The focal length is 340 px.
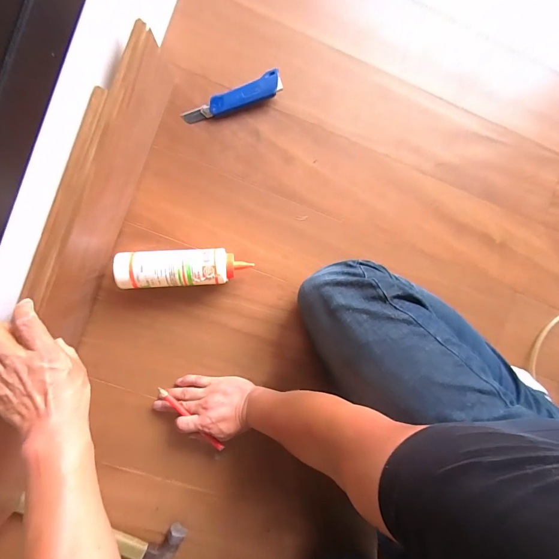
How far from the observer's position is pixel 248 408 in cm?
55.4

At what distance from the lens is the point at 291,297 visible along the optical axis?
1.982 feet

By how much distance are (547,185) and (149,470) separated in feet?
3.02

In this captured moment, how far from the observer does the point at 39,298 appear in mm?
426

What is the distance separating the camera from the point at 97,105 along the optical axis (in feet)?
1.41

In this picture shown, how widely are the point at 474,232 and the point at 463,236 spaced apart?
0.02 metres

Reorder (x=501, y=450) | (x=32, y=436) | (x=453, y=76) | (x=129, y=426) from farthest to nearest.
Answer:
1. (x=453, y=76)
2. (x=129, y=426)
3. (x=32, y=436)
4. (x=501, y=450)

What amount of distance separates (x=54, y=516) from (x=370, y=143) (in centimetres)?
68.6

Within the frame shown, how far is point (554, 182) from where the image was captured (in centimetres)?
66.3

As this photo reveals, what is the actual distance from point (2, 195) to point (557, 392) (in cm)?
96.4

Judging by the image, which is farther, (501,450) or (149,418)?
(149,418)

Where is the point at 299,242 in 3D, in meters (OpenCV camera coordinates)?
(0.036, -0.067, 0.607)

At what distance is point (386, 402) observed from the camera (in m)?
0.43

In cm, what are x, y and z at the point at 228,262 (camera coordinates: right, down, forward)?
(-8.3, -2.8, 55.1)

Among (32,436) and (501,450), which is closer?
(501,450)

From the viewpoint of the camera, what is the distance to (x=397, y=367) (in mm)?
423

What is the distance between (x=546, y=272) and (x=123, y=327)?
0.81 m

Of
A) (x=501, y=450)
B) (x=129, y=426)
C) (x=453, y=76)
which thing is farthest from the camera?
(x=453, y=76)

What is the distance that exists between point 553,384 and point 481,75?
0.62m

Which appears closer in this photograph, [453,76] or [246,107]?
[246,107]

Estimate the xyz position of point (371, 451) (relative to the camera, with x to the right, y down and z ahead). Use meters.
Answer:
(0.078, 0.146, 0.286)

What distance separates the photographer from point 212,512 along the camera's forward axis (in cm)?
63.9

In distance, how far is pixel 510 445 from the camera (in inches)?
8.38
